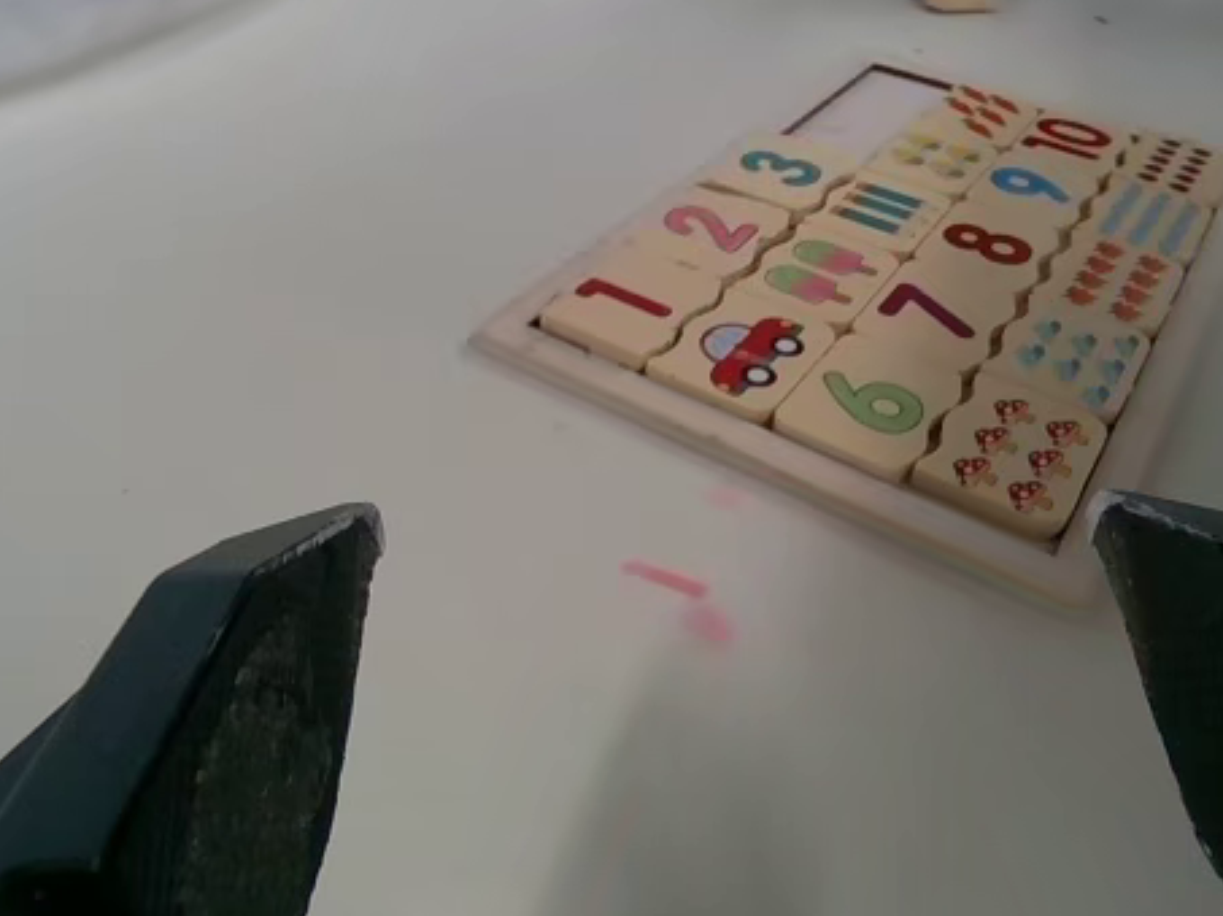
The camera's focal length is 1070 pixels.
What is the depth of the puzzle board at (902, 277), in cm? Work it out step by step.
Real size ≈ 12.7 cm
Endpoints: (682, 183), (1176, 394)
Size in pixels = √((1176 - 682)² + (394 - 183)²) = 537 px
Depth = focal length × real size / size in pixels = 1070 × 12.7 / 537 = 25.3 cm
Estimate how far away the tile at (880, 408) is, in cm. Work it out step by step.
Real size ≈ 2.6 cm
Endpoints: (809, 375), (929, 432)
Size in pixels = √((929 - 809)² + (432 - 375)²) = 133 px
Depth = focal length × real size / size in pixels = 1070 × 2.6 / 133 = 20.9 cm
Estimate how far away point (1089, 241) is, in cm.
26.5
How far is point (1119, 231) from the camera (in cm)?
26.9
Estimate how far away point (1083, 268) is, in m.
0.254
